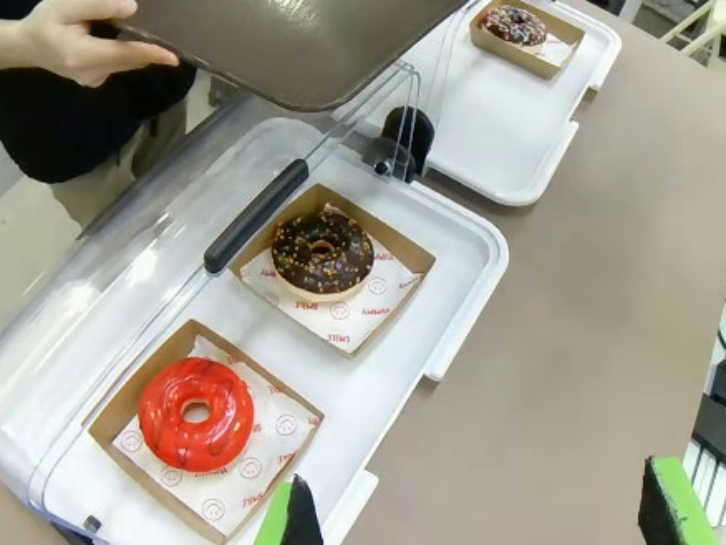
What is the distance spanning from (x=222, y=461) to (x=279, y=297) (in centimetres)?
16.0

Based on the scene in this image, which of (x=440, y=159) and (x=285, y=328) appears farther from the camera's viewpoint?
(x=440, y=159)

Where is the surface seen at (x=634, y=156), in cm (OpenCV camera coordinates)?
(34.7, -15.5, 71.4)

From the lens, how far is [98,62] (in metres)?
0.381

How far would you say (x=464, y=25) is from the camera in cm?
80.7

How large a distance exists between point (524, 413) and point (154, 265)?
33.9cm

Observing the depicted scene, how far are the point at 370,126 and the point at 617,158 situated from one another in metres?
0.320

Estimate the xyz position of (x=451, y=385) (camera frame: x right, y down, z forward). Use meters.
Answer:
(0.078, 0.099, 0.520)

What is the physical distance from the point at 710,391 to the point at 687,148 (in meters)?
0.339

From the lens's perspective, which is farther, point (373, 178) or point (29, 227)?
point (29, 227)

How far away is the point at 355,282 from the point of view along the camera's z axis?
53.4cm

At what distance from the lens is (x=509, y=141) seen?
0.683 meters

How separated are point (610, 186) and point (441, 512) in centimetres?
44.2

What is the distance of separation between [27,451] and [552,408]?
42.8cm

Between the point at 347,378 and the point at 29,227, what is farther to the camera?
the point at 29,227

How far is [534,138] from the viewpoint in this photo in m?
0.693

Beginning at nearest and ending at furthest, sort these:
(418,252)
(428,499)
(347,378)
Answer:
(428,499) < (347,378) < (418,252)

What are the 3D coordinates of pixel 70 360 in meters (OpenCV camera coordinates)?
(-0.175, 0.050, 0.328)

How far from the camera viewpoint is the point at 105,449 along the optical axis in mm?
430

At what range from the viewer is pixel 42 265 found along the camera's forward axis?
1.543 m

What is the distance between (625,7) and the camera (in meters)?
1.948

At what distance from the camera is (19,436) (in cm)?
29.3

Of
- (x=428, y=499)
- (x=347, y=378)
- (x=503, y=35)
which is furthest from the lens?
(x=503, y=35)
